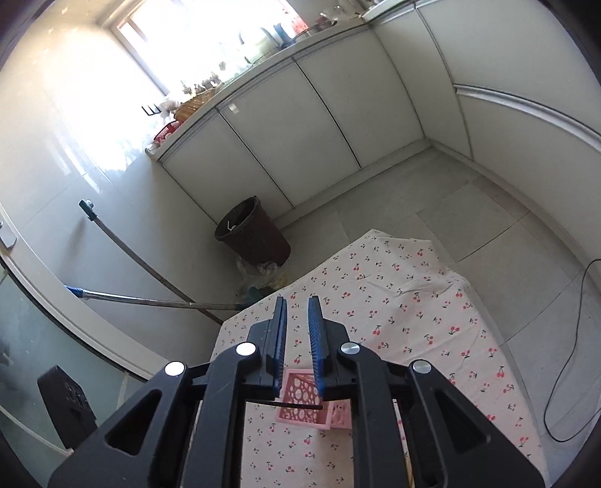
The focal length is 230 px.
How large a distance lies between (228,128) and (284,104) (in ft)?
0.89

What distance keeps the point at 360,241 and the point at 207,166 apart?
2.804 ft

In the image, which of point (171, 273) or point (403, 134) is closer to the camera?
point (171, 273)

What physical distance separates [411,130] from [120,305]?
55.41 inches

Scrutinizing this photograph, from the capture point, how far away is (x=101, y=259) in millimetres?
524

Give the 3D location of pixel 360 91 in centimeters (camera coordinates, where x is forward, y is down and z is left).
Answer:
(83.8, -70.5, -28.8)

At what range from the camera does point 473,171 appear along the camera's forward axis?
75.0 centimetres

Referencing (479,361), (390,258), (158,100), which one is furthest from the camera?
(158,100)

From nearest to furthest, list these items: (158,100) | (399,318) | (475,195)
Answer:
(399,318) → (475,195) → (158,100)

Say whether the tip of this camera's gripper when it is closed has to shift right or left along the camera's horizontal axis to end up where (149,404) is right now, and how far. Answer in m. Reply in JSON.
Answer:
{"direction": "left", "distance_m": 0.044}

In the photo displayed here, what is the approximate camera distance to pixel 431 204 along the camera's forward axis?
0.80 metres

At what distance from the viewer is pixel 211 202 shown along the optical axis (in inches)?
44.74

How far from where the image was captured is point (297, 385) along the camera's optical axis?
0.889 ft

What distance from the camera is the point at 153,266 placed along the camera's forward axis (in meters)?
0.72

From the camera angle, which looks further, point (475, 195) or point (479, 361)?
point (475, 195)

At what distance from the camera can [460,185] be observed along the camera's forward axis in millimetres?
759

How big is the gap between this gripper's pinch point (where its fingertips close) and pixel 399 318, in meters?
0.28

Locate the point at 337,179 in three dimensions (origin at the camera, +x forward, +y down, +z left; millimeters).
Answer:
(1127, -348, -207)

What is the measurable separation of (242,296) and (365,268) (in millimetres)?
713

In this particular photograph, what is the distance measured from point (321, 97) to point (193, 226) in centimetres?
83.9

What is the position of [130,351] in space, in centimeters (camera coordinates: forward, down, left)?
(39.4, 23.9, 38.5)

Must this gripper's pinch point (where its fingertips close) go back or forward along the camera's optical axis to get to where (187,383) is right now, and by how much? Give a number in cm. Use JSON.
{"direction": "back", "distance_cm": 7.2}

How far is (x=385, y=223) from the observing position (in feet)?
2.91

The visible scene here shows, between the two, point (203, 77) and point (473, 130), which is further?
point (203, 77)

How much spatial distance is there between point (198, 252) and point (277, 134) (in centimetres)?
64.1

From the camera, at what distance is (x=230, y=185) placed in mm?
1088

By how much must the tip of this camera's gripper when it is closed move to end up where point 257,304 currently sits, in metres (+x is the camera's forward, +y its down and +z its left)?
(0.439, 0.106, 0.101)
